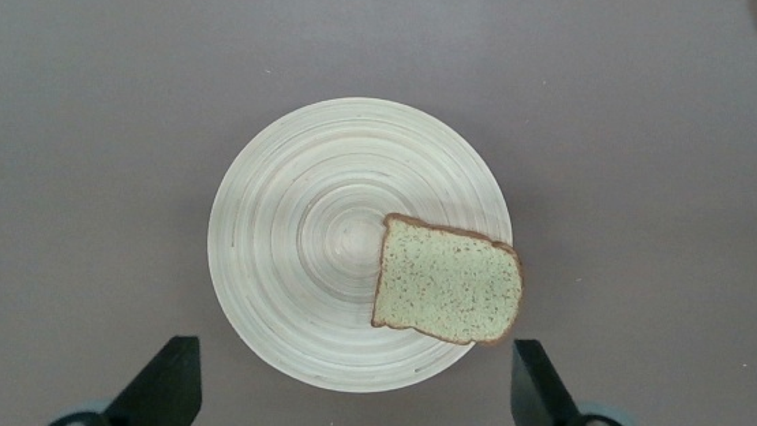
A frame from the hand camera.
Is the bread inside 70cm of the manipulator's finger tips?
A) Yes B) No
A) Yes
Where's the plate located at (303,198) relative to the claw, left or right?
A) left B) right
A) left
how far forward along the gripper's pointing direction is the plate relative to the finger tips
A) 38cm B) 60cm
A) 38cm
